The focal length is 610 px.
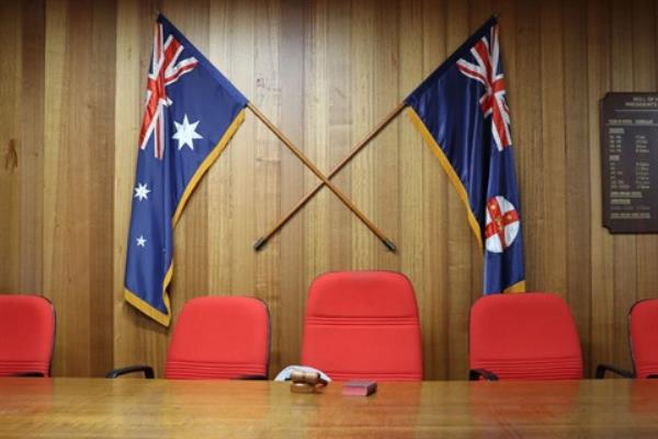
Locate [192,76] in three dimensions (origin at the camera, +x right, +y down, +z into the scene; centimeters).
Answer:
(-77, -81, 341)

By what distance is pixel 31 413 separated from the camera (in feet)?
5.63

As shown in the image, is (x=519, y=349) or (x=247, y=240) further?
(x=247, y=240)

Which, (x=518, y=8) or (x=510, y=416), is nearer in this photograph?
(x=510, y=416)

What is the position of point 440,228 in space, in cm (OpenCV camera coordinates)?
(63, 5, 340)

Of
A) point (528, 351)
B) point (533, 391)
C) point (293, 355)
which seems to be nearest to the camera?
point (533, 391)

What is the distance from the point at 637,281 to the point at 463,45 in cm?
166

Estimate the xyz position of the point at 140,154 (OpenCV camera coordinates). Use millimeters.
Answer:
(-1046, -363, 3365)

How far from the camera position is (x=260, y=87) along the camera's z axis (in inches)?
135

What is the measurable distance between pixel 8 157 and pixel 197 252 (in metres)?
1.24

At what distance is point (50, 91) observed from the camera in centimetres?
349

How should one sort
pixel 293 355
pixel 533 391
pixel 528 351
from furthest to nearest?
pixel 293 355, pixel 528 351, pixel 533 391

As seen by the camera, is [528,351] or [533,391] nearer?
[533,391]

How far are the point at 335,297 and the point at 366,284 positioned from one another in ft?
0.53

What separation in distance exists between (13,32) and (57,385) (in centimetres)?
235

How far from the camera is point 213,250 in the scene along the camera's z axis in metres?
3.41

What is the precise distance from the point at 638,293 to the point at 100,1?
3498 mm

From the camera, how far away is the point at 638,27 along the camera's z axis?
347 centimetres

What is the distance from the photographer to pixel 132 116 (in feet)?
11.3

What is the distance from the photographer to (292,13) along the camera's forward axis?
343cm

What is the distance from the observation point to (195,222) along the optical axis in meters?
3.42

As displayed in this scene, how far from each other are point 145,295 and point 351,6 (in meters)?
1.99

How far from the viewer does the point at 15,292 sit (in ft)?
11.4
